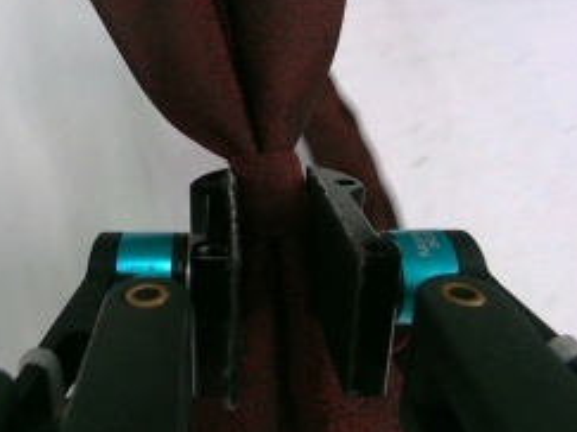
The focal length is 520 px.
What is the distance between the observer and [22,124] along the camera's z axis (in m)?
0.149

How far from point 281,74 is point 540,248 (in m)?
0.162

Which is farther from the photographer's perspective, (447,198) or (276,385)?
(447,198)

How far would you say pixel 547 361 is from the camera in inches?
2.38

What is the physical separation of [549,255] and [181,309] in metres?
0.191

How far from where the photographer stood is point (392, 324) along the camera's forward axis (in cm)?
8.0

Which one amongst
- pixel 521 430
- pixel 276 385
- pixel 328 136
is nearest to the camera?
pixel 521 430

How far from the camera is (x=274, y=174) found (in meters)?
0.098

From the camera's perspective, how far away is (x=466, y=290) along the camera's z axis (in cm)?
7.4

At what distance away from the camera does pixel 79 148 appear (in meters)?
0.154

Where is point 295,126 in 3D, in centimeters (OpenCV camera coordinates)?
(0.1, -1.7, 10.2)

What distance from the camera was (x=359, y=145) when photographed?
19.8cm

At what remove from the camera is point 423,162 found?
0.207 m

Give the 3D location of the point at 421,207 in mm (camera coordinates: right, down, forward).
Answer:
(48, -3, 200)

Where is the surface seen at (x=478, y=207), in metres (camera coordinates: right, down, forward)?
(0.072, -0.004, 0.211)

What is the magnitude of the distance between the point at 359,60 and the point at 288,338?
147 millimetres

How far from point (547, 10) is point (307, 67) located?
0.742ft

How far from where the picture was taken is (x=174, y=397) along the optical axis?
5.0cm

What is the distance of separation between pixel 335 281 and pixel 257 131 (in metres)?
0.032

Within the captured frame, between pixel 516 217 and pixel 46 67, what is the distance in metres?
0.184

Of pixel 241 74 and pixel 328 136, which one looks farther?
pixel 328 136

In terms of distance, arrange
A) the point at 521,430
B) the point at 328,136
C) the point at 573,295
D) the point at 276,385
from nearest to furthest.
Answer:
1. the point at 521,430
2. the point at 276,385
3. the point at 328,136
4. the point at 573,295

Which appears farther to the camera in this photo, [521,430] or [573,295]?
[573,295]
